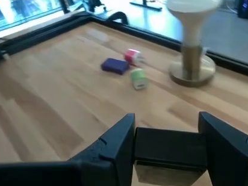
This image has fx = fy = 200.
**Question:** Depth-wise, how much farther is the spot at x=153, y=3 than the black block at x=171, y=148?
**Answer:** 126.2 inches

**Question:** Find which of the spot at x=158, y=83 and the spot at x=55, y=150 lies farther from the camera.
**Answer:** The spot at x=158, y=83

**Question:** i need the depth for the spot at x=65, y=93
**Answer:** 17.7 inches

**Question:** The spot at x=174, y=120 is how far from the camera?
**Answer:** 13.2 inches

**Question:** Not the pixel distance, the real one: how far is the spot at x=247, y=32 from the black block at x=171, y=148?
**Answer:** 104.1 inches

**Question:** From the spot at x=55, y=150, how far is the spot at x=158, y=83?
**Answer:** 9.0 inches

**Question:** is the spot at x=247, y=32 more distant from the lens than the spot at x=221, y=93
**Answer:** Yes

